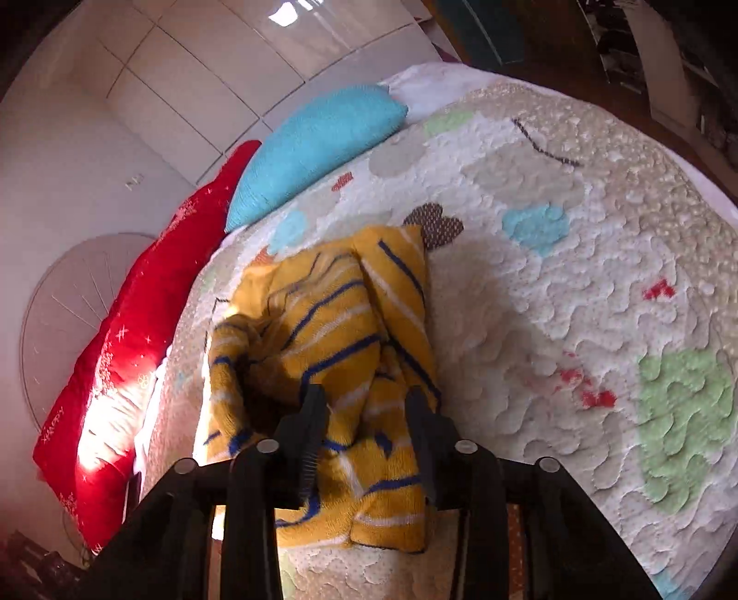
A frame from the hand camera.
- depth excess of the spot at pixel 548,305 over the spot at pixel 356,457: 1 inch.
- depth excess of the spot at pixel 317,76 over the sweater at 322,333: 47 inches.
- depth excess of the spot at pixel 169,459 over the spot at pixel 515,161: 4 inches.
